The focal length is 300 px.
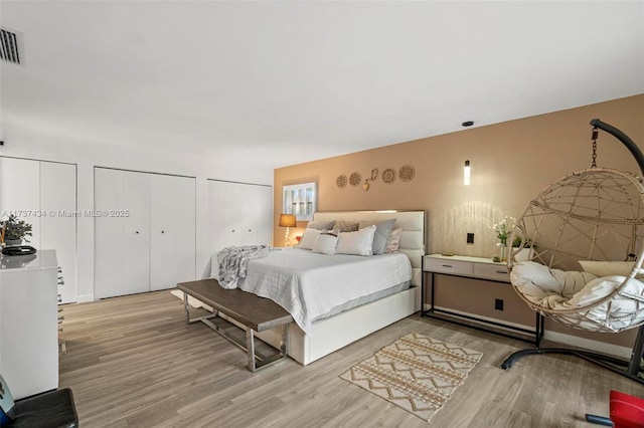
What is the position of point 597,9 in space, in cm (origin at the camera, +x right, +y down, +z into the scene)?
(151, -112, 163)

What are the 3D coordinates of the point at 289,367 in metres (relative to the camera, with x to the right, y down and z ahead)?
(-0.28, 1.31, 2.54)

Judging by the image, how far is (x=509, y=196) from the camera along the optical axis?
3.42 metres

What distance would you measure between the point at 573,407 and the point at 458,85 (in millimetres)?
2525

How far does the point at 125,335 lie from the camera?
3.17 metres

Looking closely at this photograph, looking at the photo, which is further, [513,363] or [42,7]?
[513,363]

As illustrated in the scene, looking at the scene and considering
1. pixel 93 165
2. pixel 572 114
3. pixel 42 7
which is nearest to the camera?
pixel 42 7

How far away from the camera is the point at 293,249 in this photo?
442 centimetres

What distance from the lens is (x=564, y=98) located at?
2816 mm

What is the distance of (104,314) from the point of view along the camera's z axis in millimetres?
3793

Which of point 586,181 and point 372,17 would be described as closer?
point 372,17

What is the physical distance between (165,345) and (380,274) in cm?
236

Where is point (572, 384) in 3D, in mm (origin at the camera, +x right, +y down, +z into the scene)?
(1931, 1317, 2295)

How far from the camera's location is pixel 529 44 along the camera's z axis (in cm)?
193

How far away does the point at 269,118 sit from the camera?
11.1ft

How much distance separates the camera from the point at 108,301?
14.4 ft

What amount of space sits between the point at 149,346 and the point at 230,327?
81 cm

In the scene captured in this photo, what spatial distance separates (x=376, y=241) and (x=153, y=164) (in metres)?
3.91

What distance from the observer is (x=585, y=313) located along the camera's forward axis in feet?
6.65

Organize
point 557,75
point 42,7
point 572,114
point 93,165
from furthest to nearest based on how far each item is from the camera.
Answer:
point 93,165, point 572,114, point 557,75, point 42,7

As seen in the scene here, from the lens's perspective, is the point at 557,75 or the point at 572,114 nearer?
the point at 557,75

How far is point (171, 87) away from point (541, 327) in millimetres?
4321

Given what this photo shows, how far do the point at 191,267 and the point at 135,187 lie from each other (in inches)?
66.0
